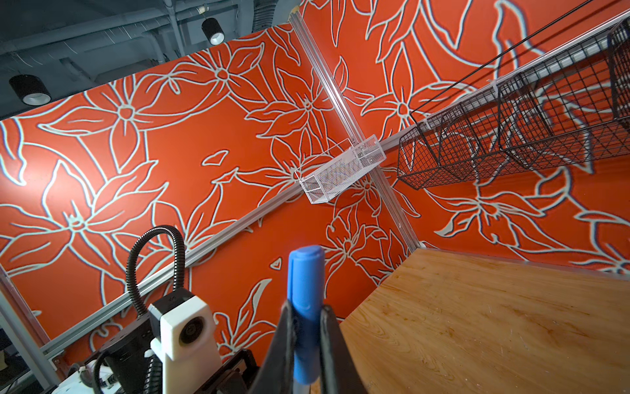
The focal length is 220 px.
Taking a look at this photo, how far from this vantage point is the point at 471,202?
613 mm

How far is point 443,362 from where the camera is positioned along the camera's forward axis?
17.25 inches

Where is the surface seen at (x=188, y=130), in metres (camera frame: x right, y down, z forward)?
(-0.365, -0.172, 0.675)

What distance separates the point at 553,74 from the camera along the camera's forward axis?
364mm

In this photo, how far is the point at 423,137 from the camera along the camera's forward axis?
59.7 centimetres

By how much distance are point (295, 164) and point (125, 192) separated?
0.498 metres

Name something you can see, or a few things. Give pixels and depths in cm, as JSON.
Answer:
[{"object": "blue pen cap", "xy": [305, 307], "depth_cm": 8.4}]

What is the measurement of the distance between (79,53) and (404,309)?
9.412 feet

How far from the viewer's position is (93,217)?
577mm

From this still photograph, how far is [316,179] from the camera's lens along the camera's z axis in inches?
24.16

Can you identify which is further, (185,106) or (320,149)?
(320,149)

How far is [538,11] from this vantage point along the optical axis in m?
0.356

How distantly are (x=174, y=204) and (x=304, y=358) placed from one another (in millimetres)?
677

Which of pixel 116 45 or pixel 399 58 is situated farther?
pixel 116 45

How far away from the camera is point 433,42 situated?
50.0 centimetres

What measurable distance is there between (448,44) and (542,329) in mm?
549

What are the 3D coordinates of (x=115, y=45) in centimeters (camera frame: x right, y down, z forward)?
(-172.3, -122.5, 197.7)

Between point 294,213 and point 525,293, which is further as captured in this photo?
point 294,213
